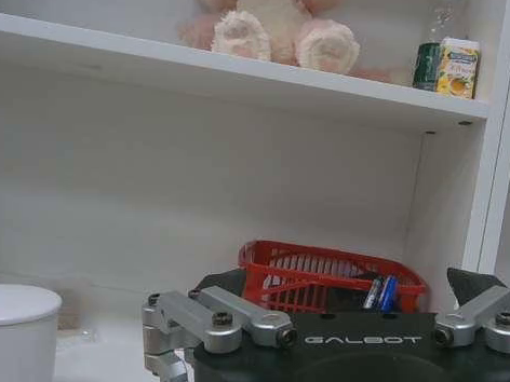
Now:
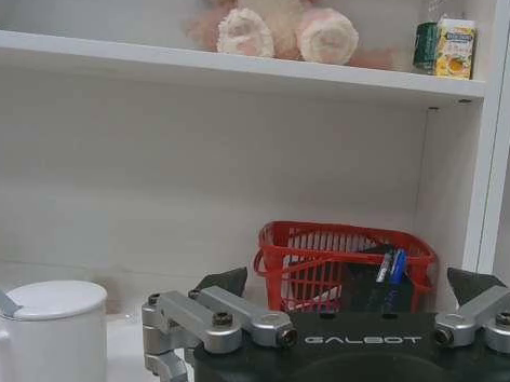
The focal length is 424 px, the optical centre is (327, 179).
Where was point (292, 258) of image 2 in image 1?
[273, 279]
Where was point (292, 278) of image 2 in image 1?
[271, 301]
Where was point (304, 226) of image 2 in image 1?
[288, 247]
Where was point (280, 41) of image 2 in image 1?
[277, 50]
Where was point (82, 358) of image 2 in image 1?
[22, 376]
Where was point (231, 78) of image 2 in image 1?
[224, 82]
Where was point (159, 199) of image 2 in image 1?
[135, 208]
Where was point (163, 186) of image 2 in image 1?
[141, 195]
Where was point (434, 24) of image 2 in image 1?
[437, 44]
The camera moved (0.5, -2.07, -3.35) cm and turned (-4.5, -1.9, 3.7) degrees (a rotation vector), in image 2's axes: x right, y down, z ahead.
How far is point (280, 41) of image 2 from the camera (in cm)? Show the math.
In image 1: (277, 50)
Lens distortion: small
Corrected for the turn = (277, 50) rotated by (4.5, 1.9, -3.7) degrees = (281, 16)
Shift in y = 16 - 41 = -25 px
Pixels from centre = 16 - 179 = -163 px
Depth = (focal length × move down - pixels from centre × move ahead) / shift = (424 × (-2.07) - (-163) × (-3.35)) / (-25) = (-877.68 - 546.05) / (-25) = -1423.73 / (-25) = 56.9 cm
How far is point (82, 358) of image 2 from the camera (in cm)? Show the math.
In image 1: (22, 376)
Lens distortion: small
Corrected for the turn = (22, 376) rotated by (4.5, 1.9, -3.7) degrees = (64, 351)
Shift in x = 64 - 82 = -18 px
Pixels from centre = 64 - 327 = -263 px
Depth = (focal length × move right - pixels from centre × move ahead) / shift = (424 × 0.5 - (-263) × (-3.35)) / (-18) = (212 - 881.05) / (-18) = -669.05 / (-18) = 37.2 cm
